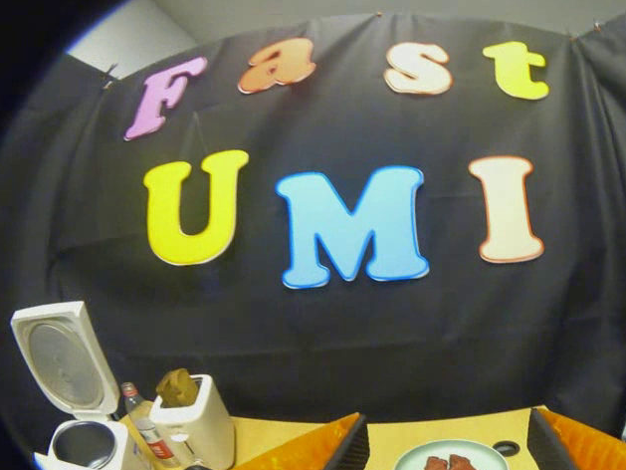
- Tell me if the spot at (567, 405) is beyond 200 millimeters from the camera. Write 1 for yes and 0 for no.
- 1
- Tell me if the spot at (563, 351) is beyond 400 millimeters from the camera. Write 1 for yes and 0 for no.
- 1
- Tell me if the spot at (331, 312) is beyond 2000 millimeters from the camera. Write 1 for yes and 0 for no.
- 0
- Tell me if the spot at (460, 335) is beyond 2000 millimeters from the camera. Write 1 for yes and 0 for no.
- 0
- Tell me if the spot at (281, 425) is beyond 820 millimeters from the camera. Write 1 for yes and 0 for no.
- 0
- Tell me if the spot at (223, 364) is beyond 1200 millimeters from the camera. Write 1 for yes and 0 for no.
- 0
